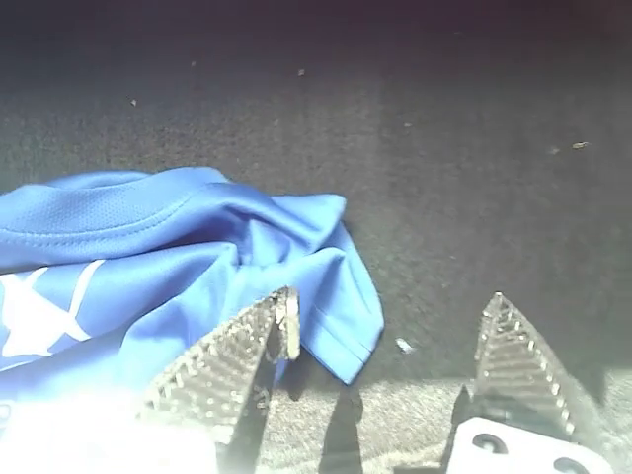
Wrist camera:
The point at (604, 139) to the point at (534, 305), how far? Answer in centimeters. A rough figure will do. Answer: 10 cm
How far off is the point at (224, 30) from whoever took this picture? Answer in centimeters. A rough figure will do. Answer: 25 cm
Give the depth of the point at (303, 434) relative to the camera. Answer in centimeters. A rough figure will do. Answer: 22 cm
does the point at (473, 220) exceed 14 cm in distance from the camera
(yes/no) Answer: yes
